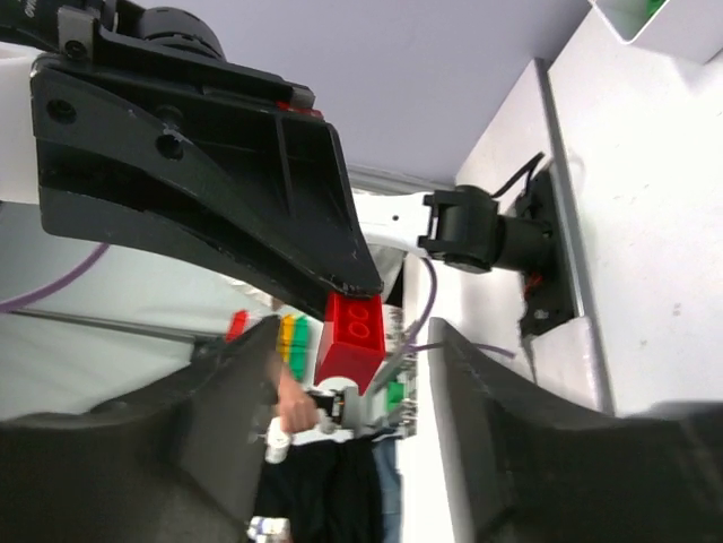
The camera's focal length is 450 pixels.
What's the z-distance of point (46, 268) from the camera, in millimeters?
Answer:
~2405 millimeters
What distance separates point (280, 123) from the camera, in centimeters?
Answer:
~16.3 centimeters
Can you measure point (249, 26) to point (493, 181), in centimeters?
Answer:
~42.6 centimeters
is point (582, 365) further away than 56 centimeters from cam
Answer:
No
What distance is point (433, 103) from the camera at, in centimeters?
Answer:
~72.0 centimeters
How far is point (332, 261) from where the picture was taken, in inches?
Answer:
~5.4 inches
